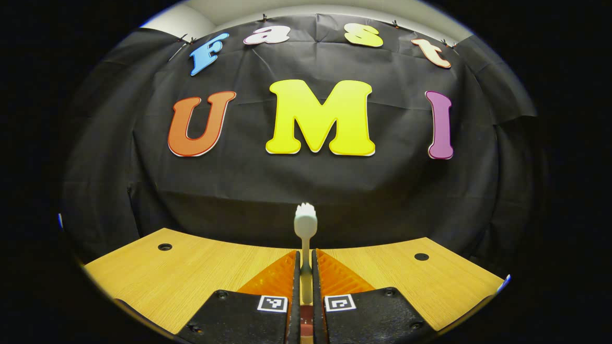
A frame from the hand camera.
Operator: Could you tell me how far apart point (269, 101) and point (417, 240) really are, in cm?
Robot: Estimated: 77.5 centimetres.
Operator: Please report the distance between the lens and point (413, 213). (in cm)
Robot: I'd say 49.2 centimetres.
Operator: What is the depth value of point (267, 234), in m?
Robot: About 0.483 metres from the camera.
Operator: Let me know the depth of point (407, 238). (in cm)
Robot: 49.5 centimetres or so.
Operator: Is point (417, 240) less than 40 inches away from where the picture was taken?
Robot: Yes.
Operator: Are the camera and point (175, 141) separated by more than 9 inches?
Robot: Yes.
